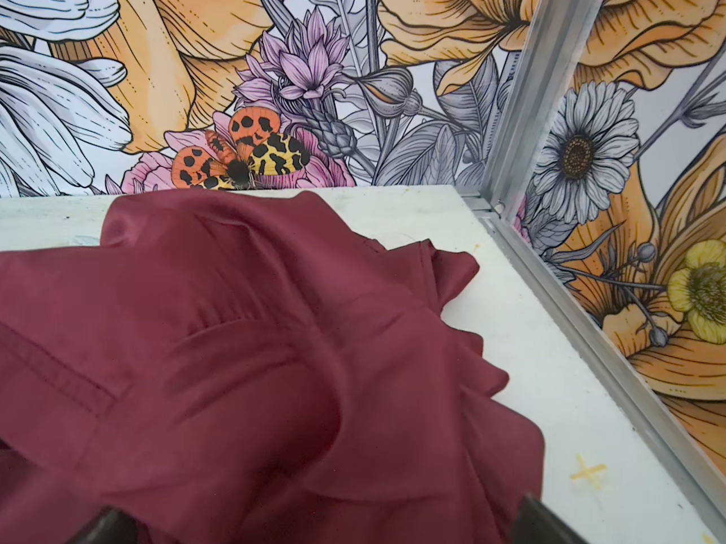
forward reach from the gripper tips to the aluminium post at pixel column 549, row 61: 36.9 centimetres
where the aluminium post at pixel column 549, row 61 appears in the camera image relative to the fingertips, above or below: Above
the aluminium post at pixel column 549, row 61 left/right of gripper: Right
